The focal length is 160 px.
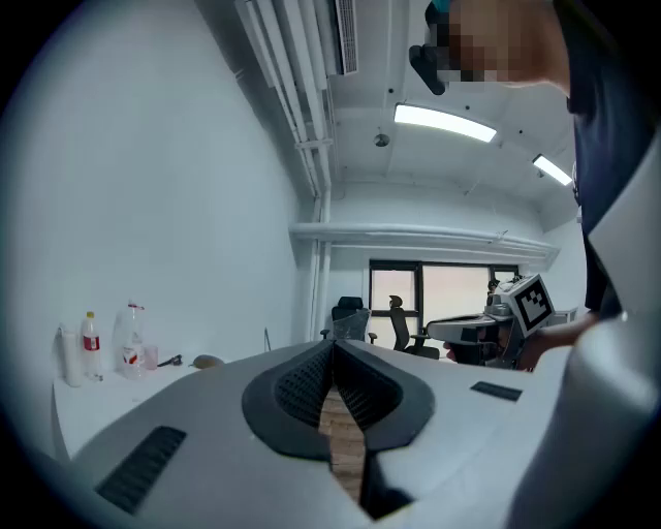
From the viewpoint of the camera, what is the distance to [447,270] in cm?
260.6

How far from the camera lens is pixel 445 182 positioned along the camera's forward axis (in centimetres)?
253.6

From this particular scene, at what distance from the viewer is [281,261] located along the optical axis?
1928 mm

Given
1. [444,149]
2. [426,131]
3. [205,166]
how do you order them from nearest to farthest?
[205,166], [426,131], [444,149]

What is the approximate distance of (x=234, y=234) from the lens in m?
1.074

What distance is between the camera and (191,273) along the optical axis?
2.312 feet

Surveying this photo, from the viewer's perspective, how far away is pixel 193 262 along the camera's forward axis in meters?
0.718

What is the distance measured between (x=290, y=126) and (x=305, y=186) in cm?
140.2

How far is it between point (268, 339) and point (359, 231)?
1.728 m

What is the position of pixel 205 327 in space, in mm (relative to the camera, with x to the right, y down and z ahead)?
(-797, 400, 776)

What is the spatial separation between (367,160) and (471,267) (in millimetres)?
2946

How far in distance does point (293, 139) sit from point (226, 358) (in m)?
2.811

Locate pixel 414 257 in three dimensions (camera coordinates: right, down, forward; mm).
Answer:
(1474, -98, 2592)

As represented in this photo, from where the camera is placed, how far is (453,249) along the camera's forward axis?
7.915 feet

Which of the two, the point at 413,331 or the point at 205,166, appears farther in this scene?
the point at 413,331

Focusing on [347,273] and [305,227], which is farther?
[347,273]

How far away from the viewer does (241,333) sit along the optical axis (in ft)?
3.711
